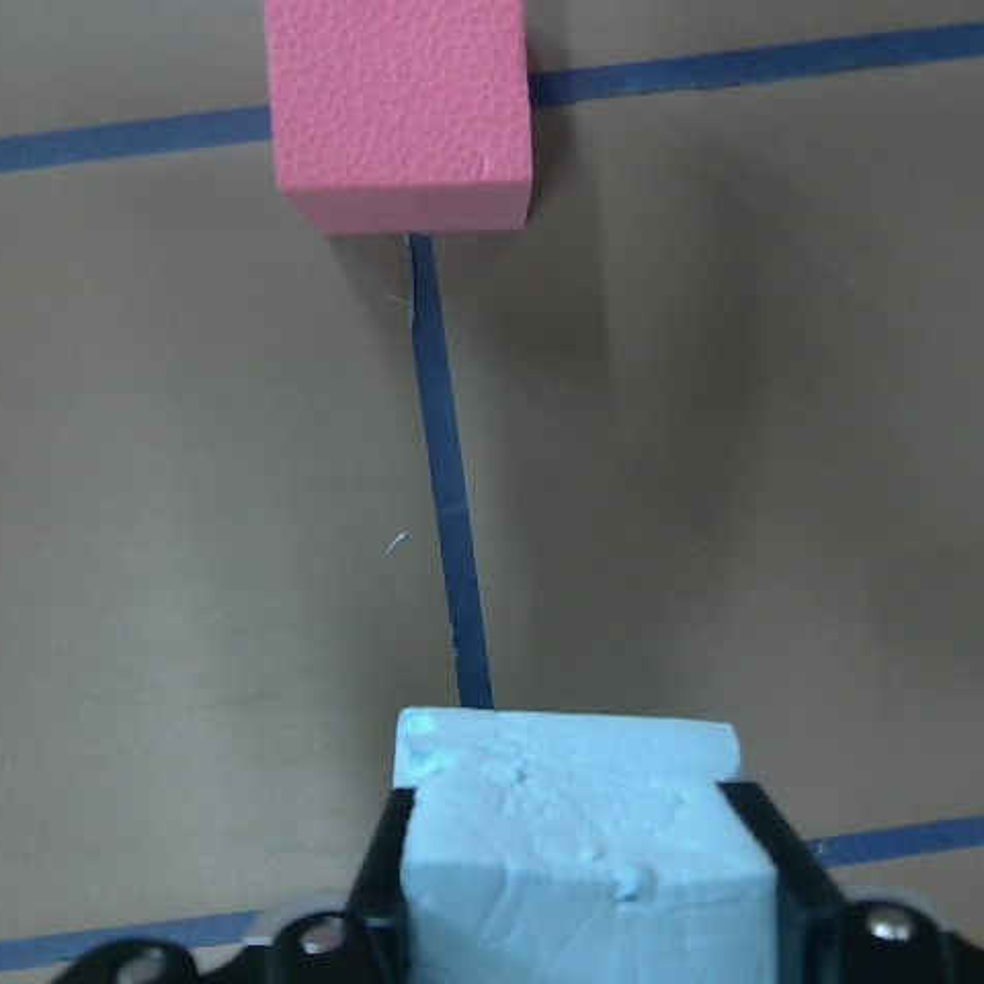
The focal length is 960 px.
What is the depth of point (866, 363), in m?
0.292
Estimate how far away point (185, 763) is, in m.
0.311
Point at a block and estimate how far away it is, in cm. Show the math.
Pixel: (400, 97)
Endpoints: (273, 119), (527, 109)
Size in pixels = √((527 - 273)² + (119 - 109)²) = 254 px
Physical size ≈ 6.4 cm
Depth = focal length × physical size / size in pixels = 960 × 6.4 / 254 = 24.2 cm
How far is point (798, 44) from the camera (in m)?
0.282
